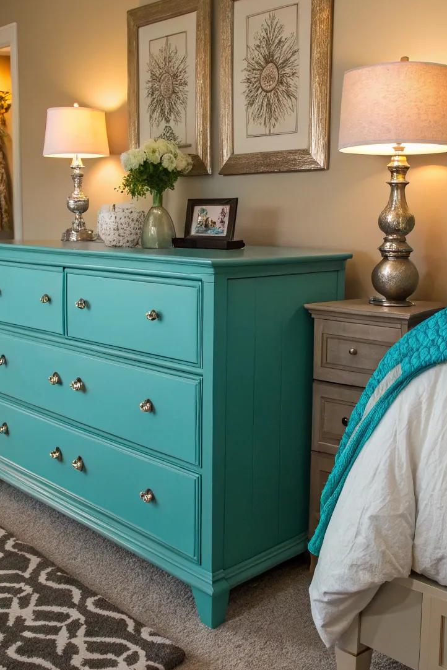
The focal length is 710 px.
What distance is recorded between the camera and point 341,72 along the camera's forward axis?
8.08ft

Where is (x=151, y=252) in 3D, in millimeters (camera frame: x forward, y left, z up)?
(2194, 221, 257)

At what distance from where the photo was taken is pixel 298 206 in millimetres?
2662

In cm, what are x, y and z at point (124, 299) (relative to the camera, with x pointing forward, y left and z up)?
(215, 30, 11)

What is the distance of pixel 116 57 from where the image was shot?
3353 millimetres

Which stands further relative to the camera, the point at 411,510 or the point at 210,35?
the point at 210,35

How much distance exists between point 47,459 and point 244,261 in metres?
1.20

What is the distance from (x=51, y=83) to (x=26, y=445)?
2055 millimetres

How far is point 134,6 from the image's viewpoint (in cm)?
323

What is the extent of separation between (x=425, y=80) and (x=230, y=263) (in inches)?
29.4

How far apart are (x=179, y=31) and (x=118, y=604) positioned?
2260 mm

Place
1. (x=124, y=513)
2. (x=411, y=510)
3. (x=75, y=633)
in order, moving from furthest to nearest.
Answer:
(x=124, y=513), (x=75, y=633), (x=411, y=510)

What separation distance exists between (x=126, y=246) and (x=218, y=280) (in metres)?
0.86

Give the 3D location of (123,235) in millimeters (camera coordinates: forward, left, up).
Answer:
(2616, 369, 369)

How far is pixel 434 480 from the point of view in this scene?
138 centimetres

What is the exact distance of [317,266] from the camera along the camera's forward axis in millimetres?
2212

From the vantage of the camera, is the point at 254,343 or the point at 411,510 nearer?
the point at 411,510

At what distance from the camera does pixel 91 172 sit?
3.58m

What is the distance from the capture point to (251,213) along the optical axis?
9.31ft

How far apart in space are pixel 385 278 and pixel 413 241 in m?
0.31

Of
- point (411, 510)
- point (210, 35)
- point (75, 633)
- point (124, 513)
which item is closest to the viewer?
point (411, 510)

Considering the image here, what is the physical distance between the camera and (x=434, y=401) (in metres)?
1.39
